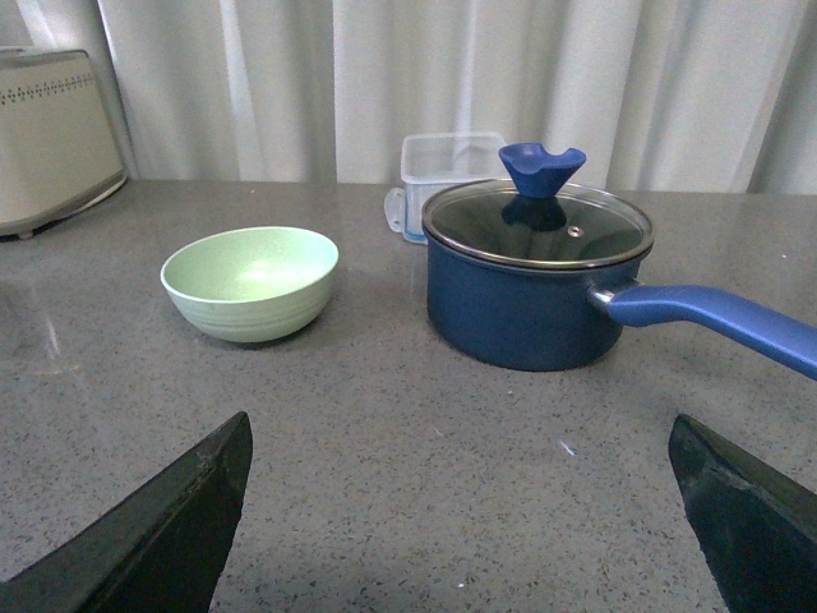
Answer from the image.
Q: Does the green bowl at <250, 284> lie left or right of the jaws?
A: left
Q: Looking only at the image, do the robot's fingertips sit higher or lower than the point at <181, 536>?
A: higher
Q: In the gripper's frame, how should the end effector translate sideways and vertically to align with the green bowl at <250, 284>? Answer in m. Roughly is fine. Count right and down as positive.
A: [-0.15, 0.13]
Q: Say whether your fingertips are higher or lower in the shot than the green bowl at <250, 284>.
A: lower
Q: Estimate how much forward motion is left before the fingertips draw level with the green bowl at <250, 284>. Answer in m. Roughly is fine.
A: 0.32
